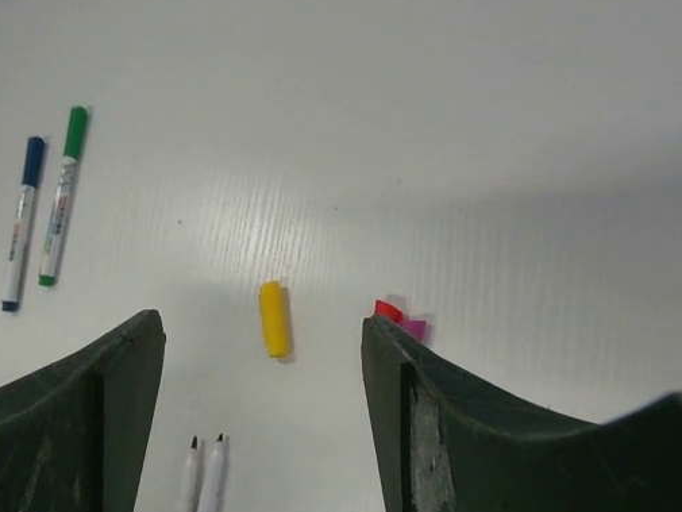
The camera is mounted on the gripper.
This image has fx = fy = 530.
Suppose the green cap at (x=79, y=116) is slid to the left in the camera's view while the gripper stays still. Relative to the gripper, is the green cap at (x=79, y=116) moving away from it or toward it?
away from it
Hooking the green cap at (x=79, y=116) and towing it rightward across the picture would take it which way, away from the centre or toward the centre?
toward the centre
